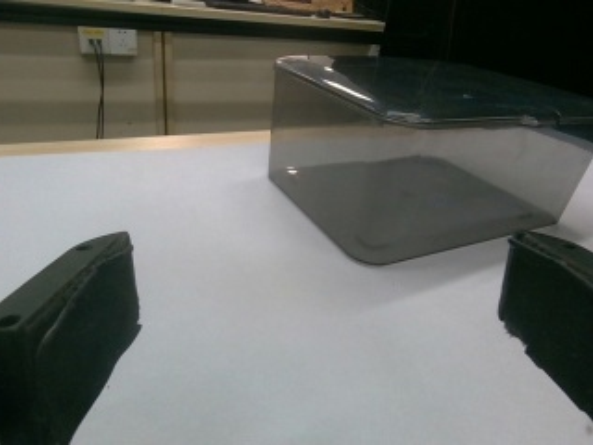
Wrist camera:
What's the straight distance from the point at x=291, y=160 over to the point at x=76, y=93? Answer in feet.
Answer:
around 4.1 feet
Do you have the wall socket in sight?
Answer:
yes
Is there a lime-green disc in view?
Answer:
no
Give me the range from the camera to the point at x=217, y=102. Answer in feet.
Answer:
around 5.1 feet
